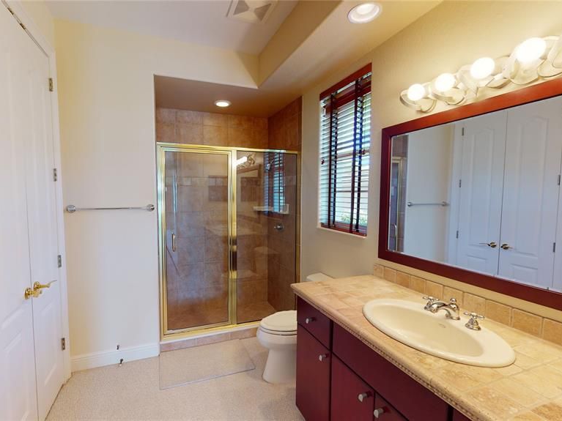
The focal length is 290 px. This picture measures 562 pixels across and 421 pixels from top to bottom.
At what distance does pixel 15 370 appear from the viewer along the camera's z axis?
129 cm

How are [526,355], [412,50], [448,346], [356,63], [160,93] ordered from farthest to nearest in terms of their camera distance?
1. [160,93]
2. [356,63]
3. [412,50]
4. [448,346]
5. [526,355]

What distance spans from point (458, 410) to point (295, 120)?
2602 millimetres

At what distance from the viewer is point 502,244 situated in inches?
52.5

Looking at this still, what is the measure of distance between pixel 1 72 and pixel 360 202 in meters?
2.17

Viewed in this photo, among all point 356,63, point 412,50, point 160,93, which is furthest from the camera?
point 160,93

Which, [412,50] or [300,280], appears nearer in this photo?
[412,50]

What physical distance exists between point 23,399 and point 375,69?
110 inches

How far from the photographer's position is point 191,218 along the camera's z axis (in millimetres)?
2878

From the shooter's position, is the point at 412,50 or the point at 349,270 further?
the point at 349,270

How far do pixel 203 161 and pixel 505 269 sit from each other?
2350 mm

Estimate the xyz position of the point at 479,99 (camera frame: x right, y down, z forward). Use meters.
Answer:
(0.90, -0.51, 1.41)

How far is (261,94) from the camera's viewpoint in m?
2.75

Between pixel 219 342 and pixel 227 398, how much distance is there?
2.52 feet

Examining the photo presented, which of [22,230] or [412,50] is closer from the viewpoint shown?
[22,230]

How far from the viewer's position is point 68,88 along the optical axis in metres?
1.93

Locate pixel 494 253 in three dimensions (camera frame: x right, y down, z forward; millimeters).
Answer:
(934, 190, 1357)

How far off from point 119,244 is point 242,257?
129 centimetres

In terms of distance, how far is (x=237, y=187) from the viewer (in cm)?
288

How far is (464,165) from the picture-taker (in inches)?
58.4

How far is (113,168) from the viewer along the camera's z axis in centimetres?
209

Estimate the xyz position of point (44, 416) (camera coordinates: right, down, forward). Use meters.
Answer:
(-1.42, 1.24, 1.60)

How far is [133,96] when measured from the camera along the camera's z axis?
214 centimetres
